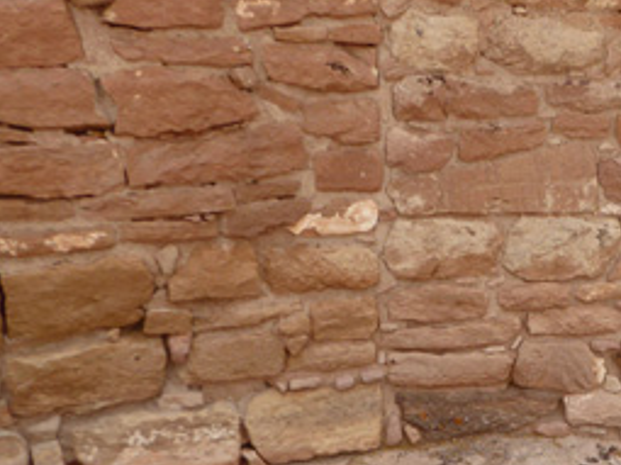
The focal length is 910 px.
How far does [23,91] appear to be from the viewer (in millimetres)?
2486

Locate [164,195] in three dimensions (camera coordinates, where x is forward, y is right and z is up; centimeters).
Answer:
(259, -39, 10)

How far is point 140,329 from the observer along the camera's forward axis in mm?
2702

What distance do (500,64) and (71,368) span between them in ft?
4.87

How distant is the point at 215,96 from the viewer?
255 centimetres

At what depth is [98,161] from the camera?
254 cm

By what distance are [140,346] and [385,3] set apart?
1190mm

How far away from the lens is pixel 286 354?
275cm

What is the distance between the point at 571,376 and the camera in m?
2.84

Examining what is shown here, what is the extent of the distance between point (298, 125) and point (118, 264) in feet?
2.03

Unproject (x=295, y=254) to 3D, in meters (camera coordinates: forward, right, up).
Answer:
(2.68, -0.04, -0.06)

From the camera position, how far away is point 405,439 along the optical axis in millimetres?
2875

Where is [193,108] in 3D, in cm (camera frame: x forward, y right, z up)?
(254, -30, 33)

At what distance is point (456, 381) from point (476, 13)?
3.70ft

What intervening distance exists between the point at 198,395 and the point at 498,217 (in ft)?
3.38

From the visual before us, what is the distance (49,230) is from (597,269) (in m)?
1.59

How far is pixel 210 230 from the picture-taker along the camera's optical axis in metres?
2.62

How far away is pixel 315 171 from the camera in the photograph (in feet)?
8.70
